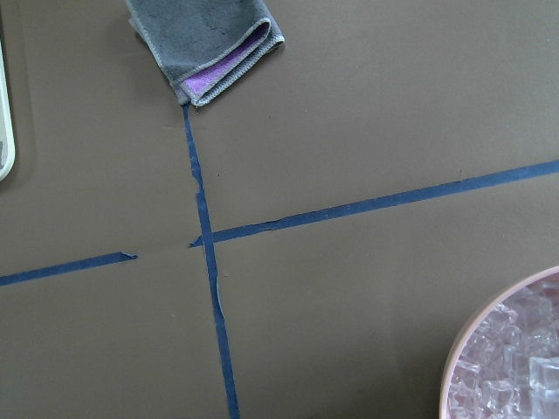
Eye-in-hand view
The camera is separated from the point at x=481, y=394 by 0.28 m.
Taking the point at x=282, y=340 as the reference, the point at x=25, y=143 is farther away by 0.07 m.
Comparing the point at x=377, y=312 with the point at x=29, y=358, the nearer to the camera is the point at x=377, y=312.
